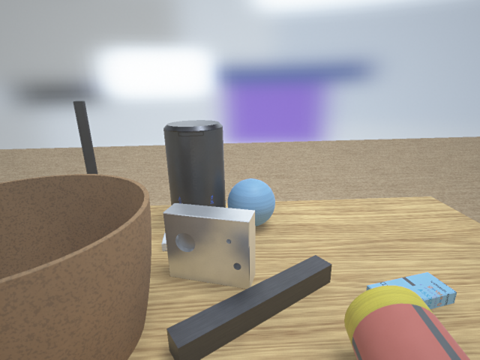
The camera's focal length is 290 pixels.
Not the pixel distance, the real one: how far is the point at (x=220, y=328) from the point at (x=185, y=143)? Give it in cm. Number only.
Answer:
18.1
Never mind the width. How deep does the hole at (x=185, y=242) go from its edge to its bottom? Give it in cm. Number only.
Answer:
0.5
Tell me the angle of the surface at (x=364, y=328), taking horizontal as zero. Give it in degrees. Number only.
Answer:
60
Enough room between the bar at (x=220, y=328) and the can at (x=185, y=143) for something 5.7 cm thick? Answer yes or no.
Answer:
Yes
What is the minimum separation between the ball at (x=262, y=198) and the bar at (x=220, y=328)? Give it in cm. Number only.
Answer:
8.3
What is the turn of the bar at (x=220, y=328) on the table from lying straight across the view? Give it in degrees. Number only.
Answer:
35
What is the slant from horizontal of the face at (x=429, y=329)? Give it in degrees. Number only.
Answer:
10
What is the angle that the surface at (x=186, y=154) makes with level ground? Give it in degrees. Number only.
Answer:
90
